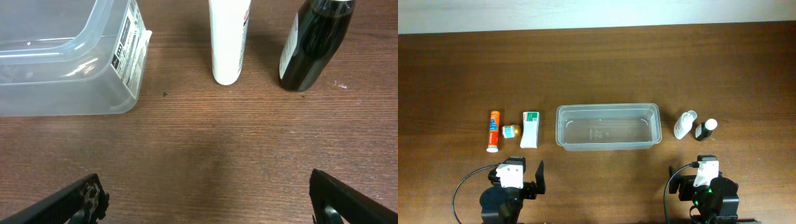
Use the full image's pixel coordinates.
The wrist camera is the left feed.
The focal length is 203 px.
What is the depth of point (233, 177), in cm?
17.0
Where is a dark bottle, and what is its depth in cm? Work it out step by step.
Location: (314, 44)
Endpoints: (289, 33), (336, 50)
Apparent span = sqrt((336 - 289)^2 + (50 - 33)^2) = 50 px
Real span: about 3.7 cm
Distance from the camera = focal length * real span / apparent span = 203 * 3.7 / 50 = 15.0 cm
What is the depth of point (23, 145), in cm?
20.8
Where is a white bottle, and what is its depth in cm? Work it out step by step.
Location: (228, 37)
Endpoints: (211, 42), (245, 42)
Apparent span = 245 - 211 = 34 px
Real span: about 2.7 cm
Distance from the camera = focal length * real span / apparent span = 203 * 2.7 / 34 = 16.1 cm
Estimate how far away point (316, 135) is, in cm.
17.8
